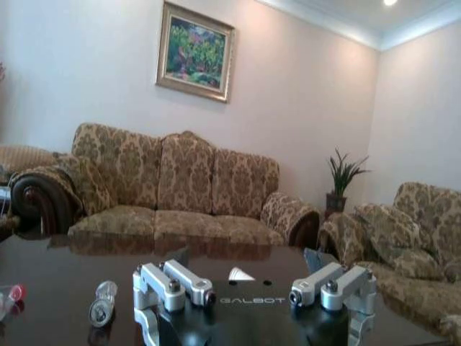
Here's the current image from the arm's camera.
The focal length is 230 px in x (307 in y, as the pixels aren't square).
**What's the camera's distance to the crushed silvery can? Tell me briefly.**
Roughly 668 mm from the viewpoint.

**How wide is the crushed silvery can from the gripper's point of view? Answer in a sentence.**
My estimate is 58 mm.

